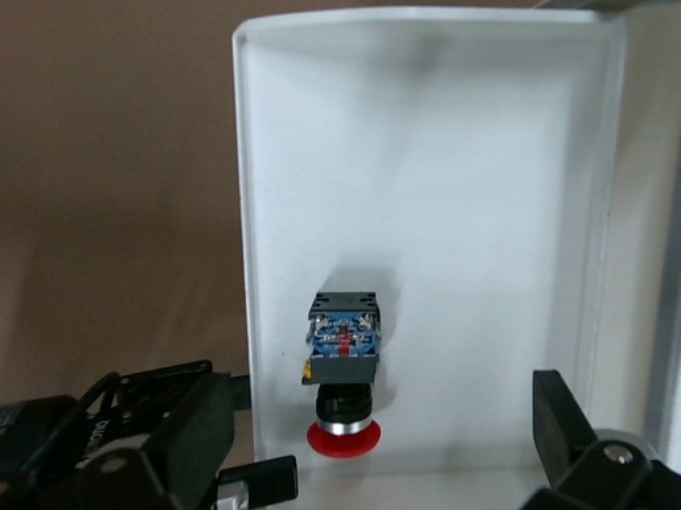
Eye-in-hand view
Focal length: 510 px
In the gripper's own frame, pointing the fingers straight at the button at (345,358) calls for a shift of 2 cm to the left and 3 cm down.
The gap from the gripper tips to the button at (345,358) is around 10 cm.
